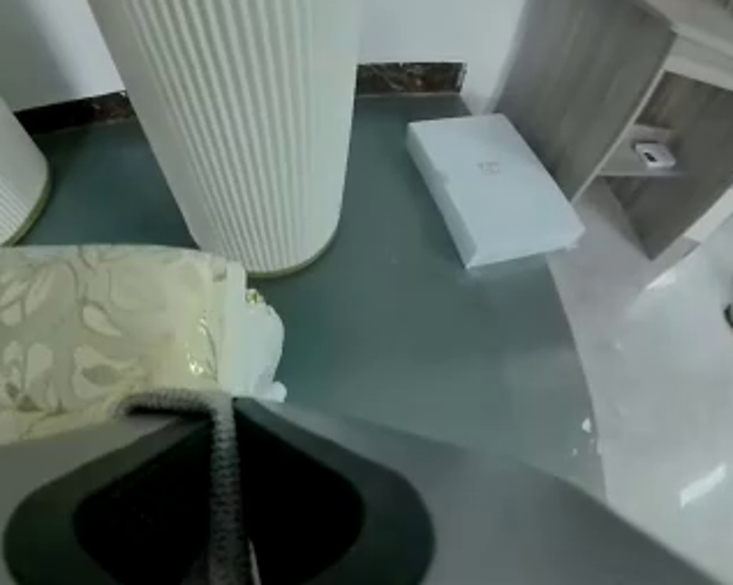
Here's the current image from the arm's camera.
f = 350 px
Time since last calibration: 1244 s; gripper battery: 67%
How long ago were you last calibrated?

1244 s

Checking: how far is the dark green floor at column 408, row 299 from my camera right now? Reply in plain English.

The z-distance from the camera to the dark green floor at column 408, row 299 is 61.2 cm.

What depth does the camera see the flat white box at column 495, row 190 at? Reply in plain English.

The image puts the flat white box at column 495, row 190 at a depth of 67.0 cm.

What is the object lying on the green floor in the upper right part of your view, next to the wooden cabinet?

A flat white box

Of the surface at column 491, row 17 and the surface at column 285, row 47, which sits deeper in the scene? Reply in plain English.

Given the surface at column 491, row 17 and the surface at column 285, row 47, the farther one from the lens is the surface at column 491, row 17.

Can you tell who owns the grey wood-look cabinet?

No, I can't tell who owns the cabinet from this photo.

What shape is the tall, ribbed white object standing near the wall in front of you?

Roughly cylindrical

